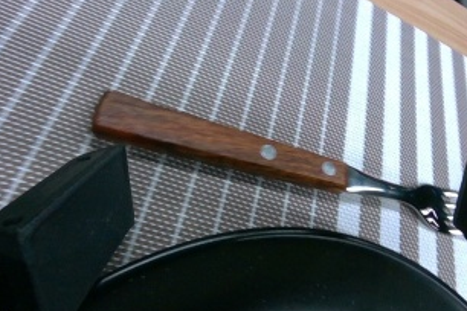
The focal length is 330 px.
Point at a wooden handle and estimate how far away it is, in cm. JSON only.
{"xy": [135, 122], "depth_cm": 11.4}
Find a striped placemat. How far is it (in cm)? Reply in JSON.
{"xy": [247, 44], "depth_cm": 15.7}
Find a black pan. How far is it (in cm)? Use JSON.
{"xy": [261, 279], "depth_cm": 8.5}
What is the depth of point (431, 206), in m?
0.16
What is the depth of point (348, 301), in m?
0.11
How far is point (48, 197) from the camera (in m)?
0.06
